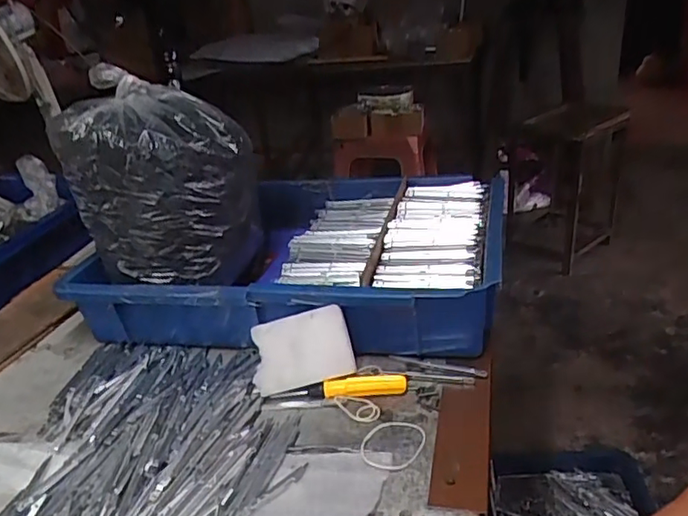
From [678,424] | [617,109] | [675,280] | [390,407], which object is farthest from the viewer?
[617,109]

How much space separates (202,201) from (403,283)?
20.5cm

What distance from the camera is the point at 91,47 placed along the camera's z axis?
176.5 centimetres

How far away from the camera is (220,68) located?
1.806 m

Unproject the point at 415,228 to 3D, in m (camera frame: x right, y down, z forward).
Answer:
(0.072, -0.030, 0.586)

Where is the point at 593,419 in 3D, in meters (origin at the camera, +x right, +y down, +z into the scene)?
(0.518, 0.336, 1.201)

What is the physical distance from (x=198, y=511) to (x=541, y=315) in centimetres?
130.9

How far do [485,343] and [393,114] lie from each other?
111.1cm

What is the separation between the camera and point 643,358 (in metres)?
1.351

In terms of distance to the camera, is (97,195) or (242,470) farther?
(97,195)

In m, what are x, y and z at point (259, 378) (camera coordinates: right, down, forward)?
(-0.072, 0.103, 0.496)

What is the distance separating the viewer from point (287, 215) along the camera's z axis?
2.423 ft

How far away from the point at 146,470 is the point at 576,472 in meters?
0.903

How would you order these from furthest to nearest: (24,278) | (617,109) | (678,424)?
(617,109), (678,424), (24,278)

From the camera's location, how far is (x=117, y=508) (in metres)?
0.392

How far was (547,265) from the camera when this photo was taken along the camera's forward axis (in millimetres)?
1706

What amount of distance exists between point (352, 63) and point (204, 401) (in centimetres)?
133.7

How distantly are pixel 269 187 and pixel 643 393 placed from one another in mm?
1011

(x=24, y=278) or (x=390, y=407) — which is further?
(x=24, y=278)

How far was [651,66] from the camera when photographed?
2.366 metres

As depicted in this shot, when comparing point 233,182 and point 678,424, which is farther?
point 678,424

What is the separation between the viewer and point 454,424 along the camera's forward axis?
0.444 metres

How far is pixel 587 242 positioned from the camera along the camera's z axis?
5.524 ft
